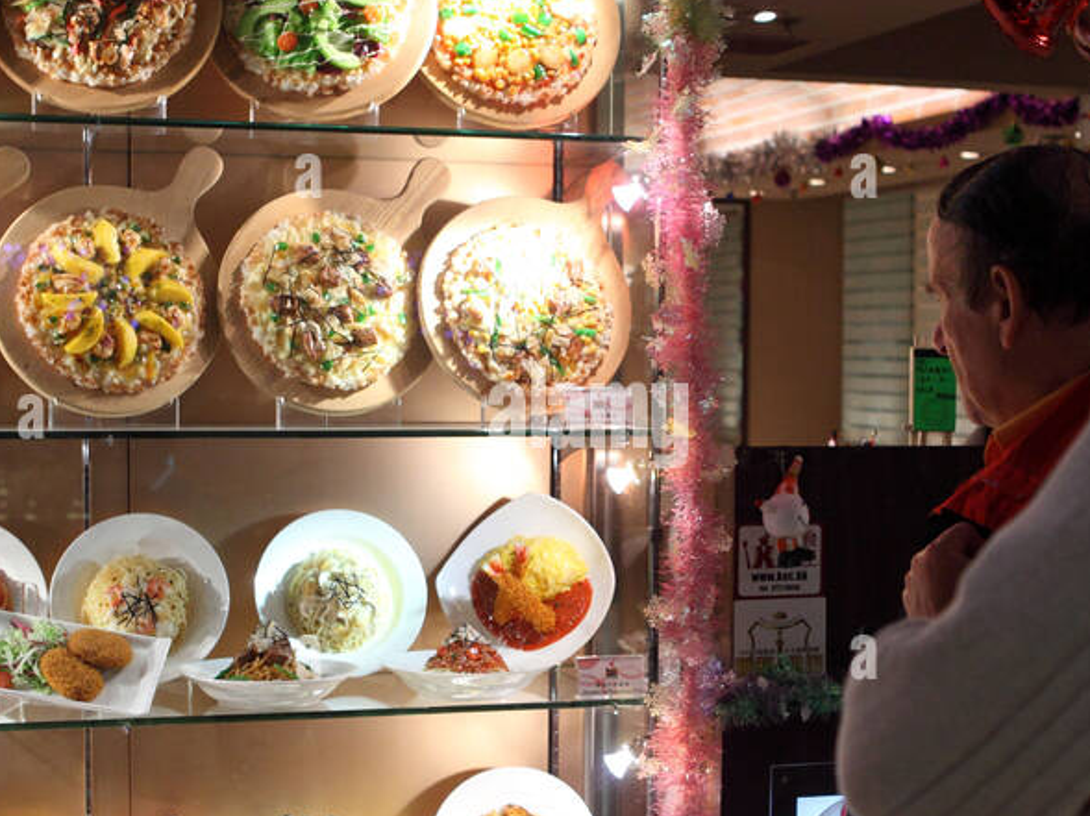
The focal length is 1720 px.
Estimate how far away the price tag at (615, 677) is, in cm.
285.2
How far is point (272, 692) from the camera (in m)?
2.725
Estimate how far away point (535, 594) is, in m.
2.920
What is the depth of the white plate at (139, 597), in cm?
280.7
